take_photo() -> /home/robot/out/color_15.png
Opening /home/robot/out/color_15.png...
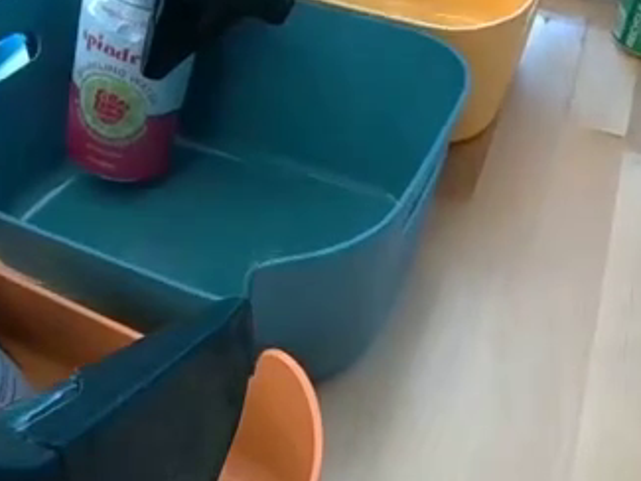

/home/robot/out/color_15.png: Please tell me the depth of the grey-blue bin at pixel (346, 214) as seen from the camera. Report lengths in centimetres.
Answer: ~42.1 centimetres
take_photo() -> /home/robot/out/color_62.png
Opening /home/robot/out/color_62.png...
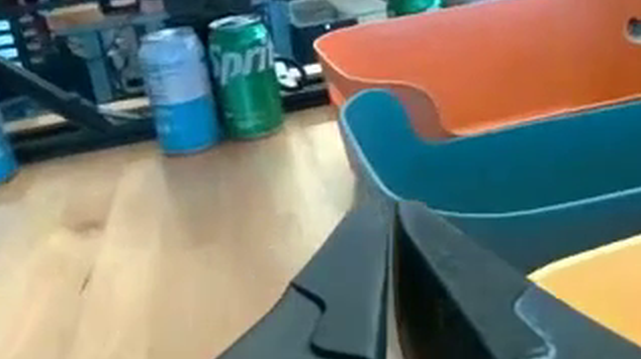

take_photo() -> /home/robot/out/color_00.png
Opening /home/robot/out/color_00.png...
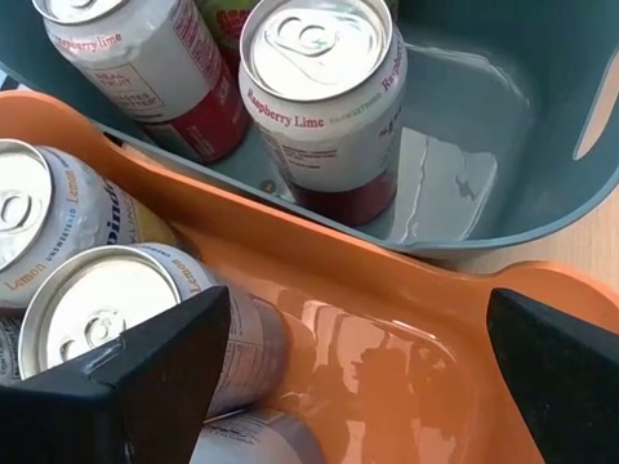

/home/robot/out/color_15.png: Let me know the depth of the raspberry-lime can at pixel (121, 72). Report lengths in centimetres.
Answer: ~36.8 centimetres
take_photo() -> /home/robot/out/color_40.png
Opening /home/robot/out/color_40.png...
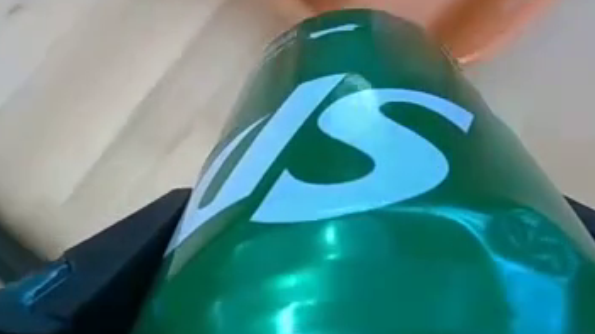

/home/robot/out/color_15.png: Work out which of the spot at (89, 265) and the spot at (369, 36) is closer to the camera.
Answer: the spot at (89, 265)
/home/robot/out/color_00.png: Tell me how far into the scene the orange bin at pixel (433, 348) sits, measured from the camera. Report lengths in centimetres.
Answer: ~22.3 centimetres
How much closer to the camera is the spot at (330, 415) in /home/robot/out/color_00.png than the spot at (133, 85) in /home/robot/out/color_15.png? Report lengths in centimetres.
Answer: 15.3 centimetres
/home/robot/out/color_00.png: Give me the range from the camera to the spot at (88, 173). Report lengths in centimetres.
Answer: ~16.1 centimetres
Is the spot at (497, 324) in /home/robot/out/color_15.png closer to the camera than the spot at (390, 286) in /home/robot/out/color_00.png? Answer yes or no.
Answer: no
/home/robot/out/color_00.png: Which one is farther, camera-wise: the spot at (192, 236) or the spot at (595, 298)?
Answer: the spot at (192, 236)
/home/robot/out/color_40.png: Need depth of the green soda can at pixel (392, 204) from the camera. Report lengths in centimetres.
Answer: ~6.3 centimetres
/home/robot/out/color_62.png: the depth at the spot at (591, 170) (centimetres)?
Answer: ~40.8 centimetres
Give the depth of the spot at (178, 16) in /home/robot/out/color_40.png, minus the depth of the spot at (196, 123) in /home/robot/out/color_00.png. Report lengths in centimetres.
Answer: 7.7 centimetres
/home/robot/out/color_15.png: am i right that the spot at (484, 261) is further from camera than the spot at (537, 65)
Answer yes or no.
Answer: no
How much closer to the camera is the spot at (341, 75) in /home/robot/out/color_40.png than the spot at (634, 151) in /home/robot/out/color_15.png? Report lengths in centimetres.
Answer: 34.9 centimetres
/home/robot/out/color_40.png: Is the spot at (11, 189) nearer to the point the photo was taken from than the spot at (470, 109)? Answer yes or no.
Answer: no
